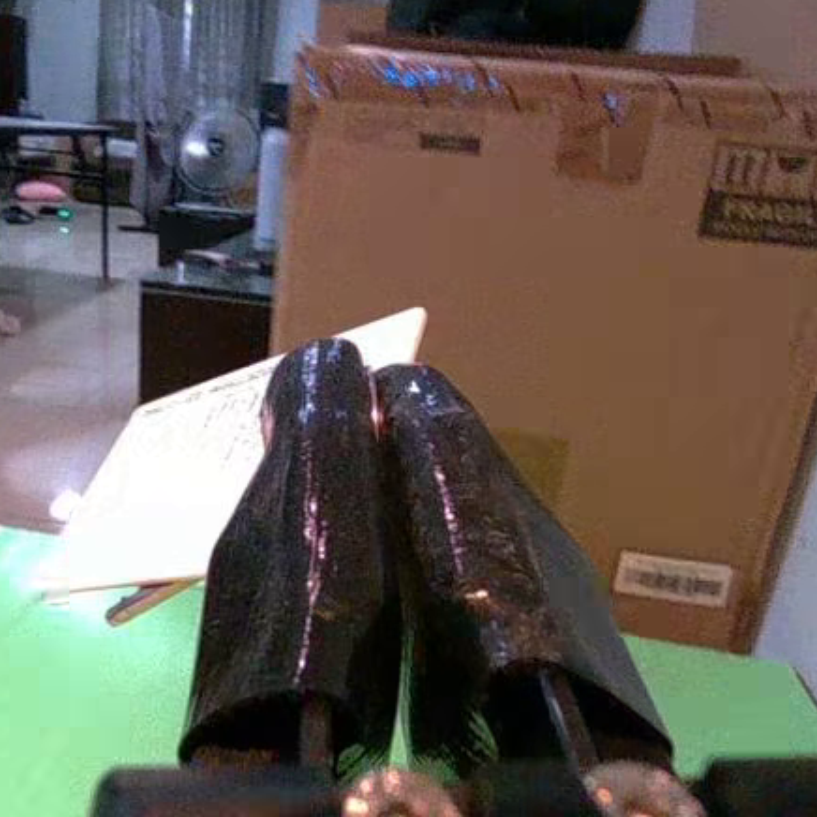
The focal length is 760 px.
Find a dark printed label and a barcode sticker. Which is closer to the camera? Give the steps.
Dark printed label: at (780, 197), depth ≈ 40.5 cm
Barcode sticker: at (671, 579), depth ≈ 47.2 cm
Compare the depths: 40.5 < 47.2
Closer to the camera: dark printed label
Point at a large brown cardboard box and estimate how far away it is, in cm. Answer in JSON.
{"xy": [551, 313], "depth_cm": 44.1}
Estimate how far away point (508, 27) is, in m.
0.981
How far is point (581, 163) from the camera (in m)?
0.417
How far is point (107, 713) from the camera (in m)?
0.349
